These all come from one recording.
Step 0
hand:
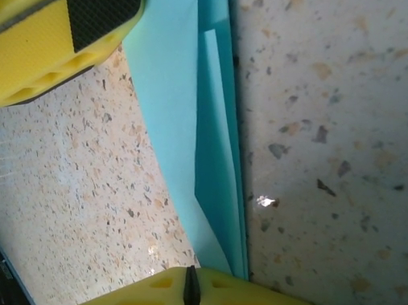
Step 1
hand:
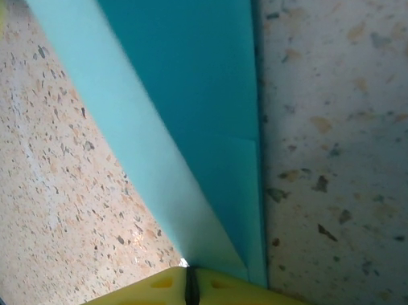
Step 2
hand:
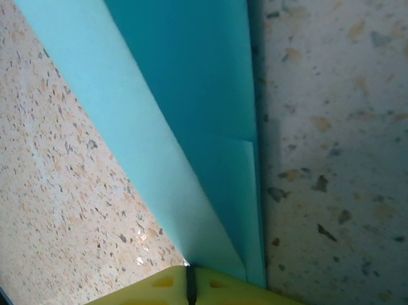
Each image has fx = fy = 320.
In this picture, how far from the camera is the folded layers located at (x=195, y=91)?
The camera sees the folded layers located at (x=195, y=91) at a depth of 6.6 cm.
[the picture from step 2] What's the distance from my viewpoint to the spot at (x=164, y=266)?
Along the camera's viewing axis, the spot at (x=164, y=266) is 10.3 cm out.
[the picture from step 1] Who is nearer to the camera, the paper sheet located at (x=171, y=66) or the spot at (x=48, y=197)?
Measured from the camera, the closer of the paper sheet located at (x=171, y=66) and the spot at (x=48, y=197) is the paper sheet located at (x=171, y=66).
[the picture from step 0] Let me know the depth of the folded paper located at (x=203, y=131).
In camera coordinates, the folded paper located at (x=203, y=131) has a depth of 7.6 cm.
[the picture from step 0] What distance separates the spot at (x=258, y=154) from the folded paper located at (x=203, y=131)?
The distance from the spot at (x=258, y=154) to the folded paper located at (x=203, y=131) is 1.4 cm.
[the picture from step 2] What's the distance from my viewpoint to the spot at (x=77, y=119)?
The spot at (x=77, y=119) sits 11.3 cm from the camera.
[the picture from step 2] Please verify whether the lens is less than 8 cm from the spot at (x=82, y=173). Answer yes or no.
no
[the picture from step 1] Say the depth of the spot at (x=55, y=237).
From where the picture was taken, the spot at (x=55, y=237) is about 15.9 cm away.
